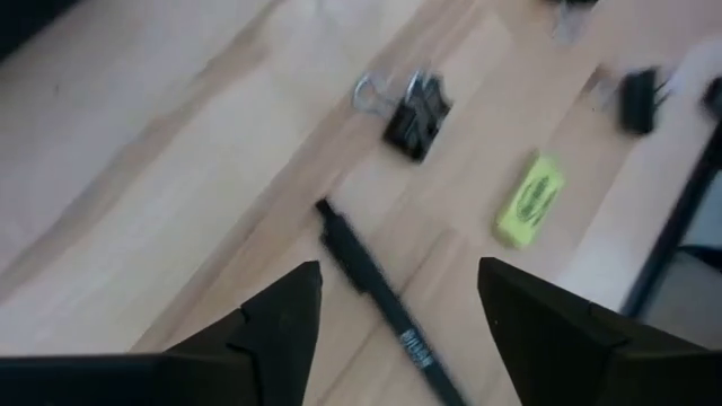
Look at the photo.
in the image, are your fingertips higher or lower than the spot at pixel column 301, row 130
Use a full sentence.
The fingertips are lower in the image.

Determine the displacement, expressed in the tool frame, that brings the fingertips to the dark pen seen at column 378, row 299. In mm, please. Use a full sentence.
Go 4 mm to the left, 36 mm down and 38 mm forward.

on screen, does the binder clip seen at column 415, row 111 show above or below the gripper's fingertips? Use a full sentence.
In the camera image, the binder clip seen at column 415, row 111 is above the gripper's fingertips.

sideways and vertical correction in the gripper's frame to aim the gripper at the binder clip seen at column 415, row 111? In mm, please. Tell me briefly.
You'd move 14 mm to the right and 39 mm up.

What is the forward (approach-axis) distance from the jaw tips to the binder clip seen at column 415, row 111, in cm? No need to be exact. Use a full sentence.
Counting only the direction the gripper points, the binder clip seen at column 415, row 111 is ahead of the jaw tips by 8 cm.

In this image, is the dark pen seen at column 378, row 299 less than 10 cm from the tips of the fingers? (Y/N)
Y

